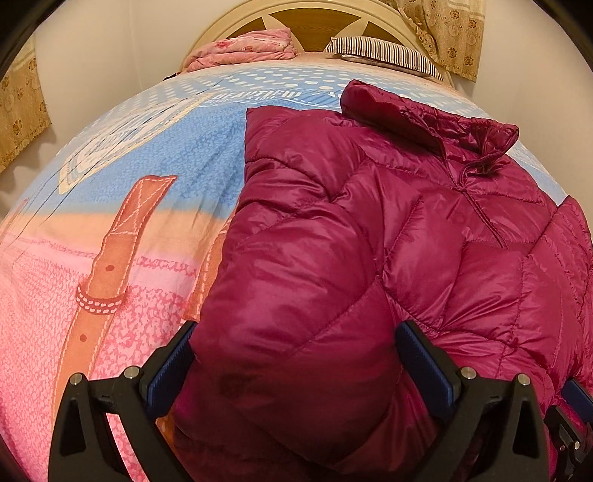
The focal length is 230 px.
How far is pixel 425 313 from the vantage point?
95mm

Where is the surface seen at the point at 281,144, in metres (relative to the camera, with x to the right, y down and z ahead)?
(-0.007, -0.048, 0.107)

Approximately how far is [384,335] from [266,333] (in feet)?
0.164

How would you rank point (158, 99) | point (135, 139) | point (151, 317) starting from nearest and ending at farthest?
point (151, 317) → point (135, 139) → point (158, 99)

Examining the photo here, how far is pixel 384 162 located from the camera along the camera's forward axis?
154 mm

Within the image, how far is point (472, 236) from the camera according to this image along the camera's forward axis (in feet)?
0.403

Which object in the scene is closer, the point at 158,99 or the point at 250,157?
the point at 250,157

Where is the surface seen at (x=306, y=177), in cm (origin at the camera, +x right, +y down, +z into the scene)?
(0.4, -2.7, 9.7)

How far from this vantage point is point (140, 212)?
16.4 centimetres

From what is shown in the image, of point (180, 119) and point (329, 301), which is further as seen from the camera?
point (180, 119)

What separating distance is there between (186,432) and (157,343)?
5.1cm

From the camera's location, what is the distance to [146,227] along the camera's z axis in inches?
6.04

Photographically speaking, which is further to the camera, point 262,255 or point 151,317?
point 151,317

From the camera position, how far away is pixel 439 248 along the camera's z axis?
0.106m

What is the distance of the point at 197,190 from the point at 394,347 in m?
0.178

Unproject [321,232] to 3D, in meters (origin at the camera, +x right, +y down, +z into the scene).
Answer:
(0.009, -0.003, 0.085)

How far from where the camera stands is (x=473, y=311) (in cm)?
8.7

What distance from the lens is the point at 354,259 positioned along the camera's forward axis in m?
0.086

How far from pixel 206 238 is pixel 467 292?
159 millimetres

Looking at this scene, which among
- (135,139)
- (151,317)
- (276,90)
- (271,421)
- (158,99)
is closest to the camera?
(271,421)

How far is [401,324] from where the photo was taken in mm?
88

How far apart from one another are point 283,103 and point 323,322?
34.1 cm

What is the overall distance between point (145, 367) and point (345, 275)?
0.269 ft
